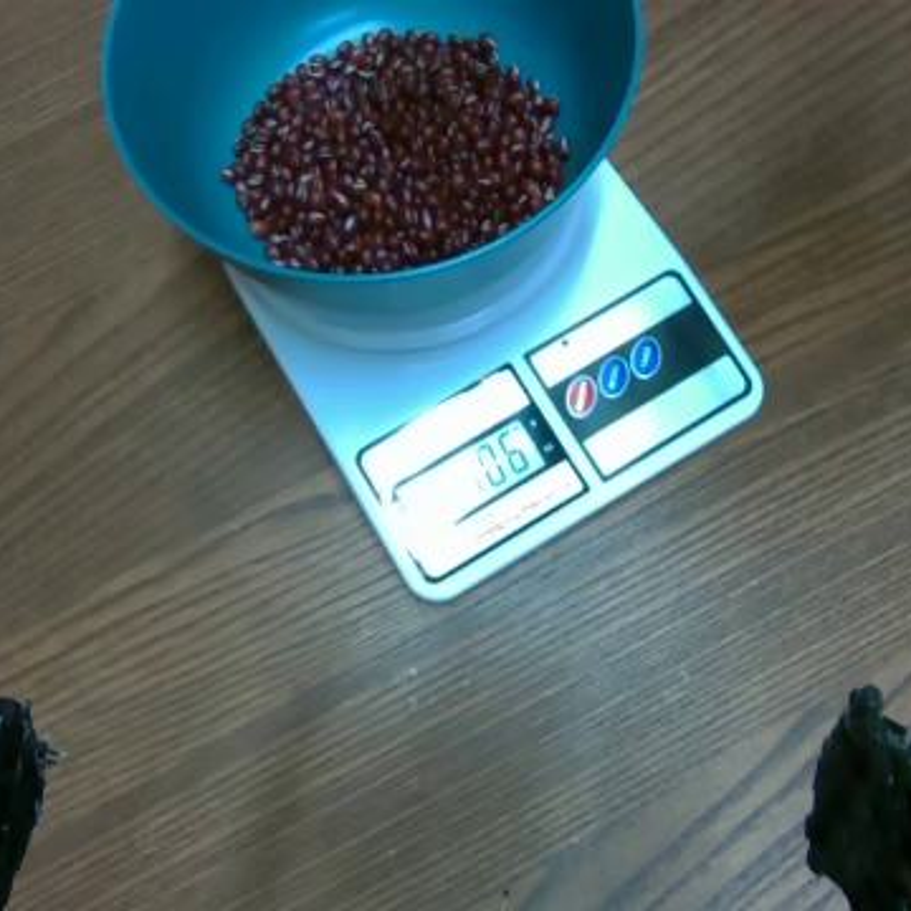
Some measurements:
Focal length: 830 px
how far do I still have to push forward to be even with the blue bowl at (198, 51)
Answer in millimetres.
253
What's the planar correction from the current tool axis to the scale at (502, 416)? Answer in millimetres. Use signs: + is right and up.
(+23, -48)
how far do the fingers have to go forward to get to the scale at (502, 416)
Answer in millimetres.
210
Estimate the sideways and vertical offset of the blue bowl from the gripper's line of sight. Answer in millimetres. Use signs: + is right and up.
(-86, +74)
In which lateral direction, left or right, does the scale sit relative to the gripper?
right
